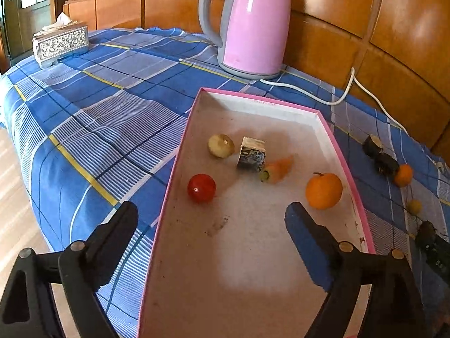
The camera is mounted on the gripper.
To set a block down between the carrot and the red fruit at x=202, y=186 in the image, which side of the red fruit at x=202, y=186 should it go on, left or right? right
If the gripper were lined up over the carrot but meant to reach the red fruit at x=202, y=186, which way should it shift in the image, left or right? left
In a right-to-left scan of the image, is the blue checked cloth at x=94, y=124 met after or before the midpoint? after
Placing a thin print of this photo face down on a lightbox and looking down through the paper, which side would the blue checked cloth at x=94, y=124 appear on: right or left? right
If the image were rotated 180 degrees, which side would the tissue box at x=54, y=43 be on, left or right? right
